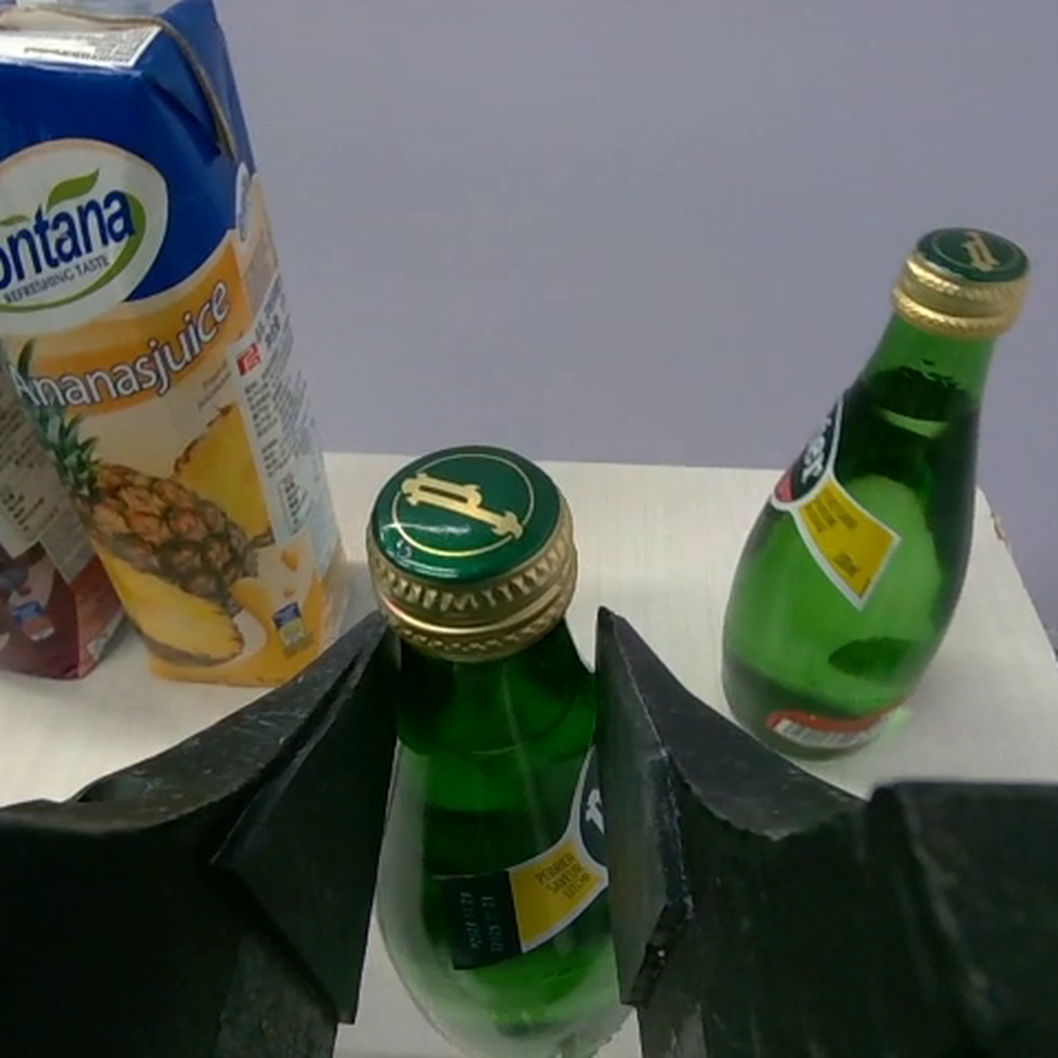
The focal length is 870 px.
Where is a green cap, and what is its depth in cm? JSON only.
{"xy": [472, 560], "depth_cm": 11.2}
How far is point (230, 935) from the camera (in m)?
0.066
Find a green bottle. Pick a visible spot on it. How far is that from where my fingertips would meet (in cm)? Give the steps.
Where the fingertips would meet: pixel (496, 632), depth: about 14.9 cm
Green bottle: pixel (849, 578), depth: about 24.3 cm
Ahead = object depth - fingertip depth = 24.3 - 14.9 = 9.4 cm
Right of the fingertips: about 9.6 cm
Down from the fingertips: about -0.3 cm
Total distance = sqrt(ahead^2 + right^2 + down^2) = sqrt(9.4^2 + 9.6^2 + (-0.3)^2) = 13.4 cm
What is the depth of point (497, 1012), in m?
0.165
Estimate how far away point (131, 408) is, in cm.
22.8
